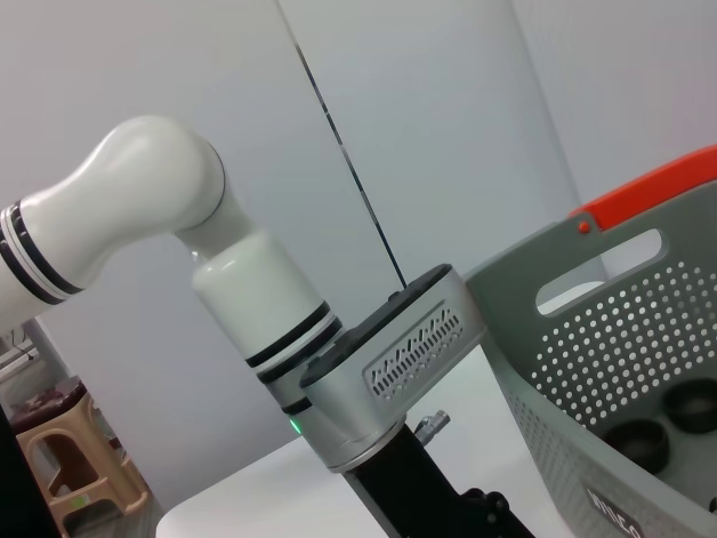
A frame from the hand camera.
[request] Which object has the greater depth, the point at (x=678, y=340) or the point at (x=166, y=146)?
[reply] the point at (x=678, y=340)
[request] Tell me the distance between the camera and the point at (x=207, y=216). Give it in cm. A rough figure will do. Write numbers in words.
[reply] thirty-eight centimetres
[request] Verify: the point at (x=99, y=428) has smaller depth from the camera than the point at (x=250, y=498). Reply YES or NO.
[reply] NO
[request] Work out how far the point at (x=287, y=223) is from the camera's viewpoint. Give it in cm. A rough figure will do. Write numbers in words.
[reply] seventy-nine centimetres
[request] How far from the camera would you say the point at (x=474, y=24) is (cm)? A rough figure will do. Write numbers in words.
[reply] seventy-seven centimetres
